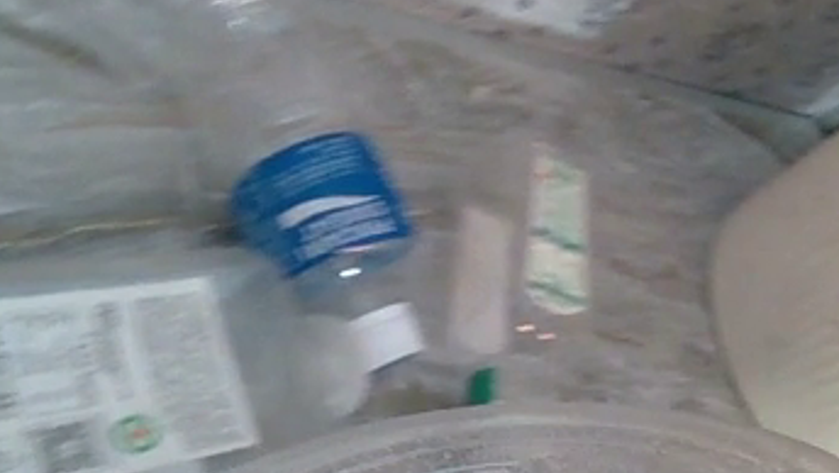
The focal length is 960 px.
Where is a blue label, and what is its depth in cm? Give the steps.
Pixel: (318, 201)
Endpoints: (238, 223), (392, 183)
Size in pixels = sqrt((392 - 238)**2 + (223 - 183)**2) = 159 px
Actual size ~ 6.0 cm
Depth = focal length * actual size / size in pixels = 960 * 6.0 / 159 = 36.2 cm
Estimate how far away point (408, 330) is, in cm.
37.5
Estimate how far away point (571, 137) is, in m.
0.56
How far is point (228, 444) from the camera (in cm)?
30.2
